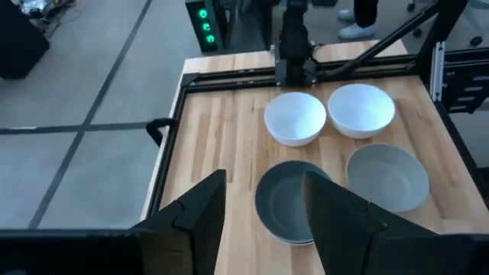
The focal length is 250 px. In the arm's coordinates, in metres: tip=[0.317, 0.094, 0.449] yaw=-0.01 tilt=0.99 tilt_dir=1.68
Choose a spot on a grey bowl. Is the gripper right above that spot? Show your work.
Grey bowl: pixel (279, 199)
Where the gripper would land: below the image
Offset right in the image ≈ -0.013 m
Offset up in the image ≈ 0.161 m
Image right, in the arm's axes = (cos(yaw), sin(yaw)) = (cos(-0.01), sin(-0.01)) = (1.000, -0.010)
Image up, in the arm's axes = (-sin(yaw), cos(yaw)) = (0.010, 1.000)
Move = offset right × image right + offset up × image up = -0.013 × (1.000, -0.010) + 0.161 × (0.010, 1.000) = (-0.011, 0.161) m
Goal = tip + move = (0.317, 0.094) + (-0.011, 0.161) = (0.306, 0.255) m
Distance to move = √((-0.011)² + 0.161²) = 0.161 m
Lined up (within 0.02 m)? 0.161 ≥ 0.02, so no
